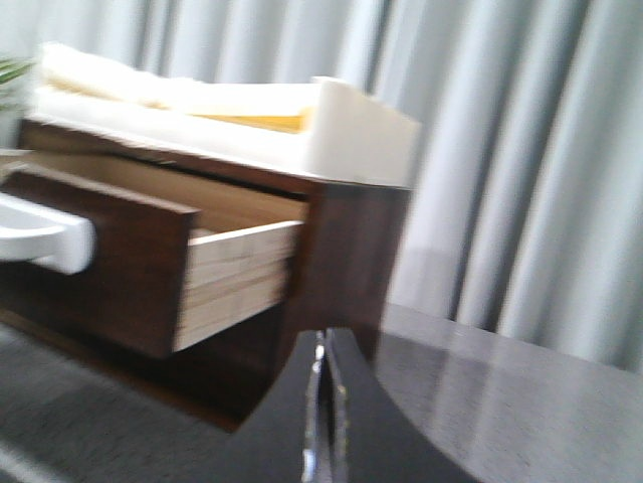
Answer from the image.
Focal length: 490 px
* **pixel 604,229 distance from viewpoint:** 0.736m.
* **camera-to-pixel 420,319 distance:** 0.791m.
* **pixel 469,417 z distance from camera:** 0.495m.
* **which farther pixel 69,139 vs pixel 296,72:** Pixel 296,72.
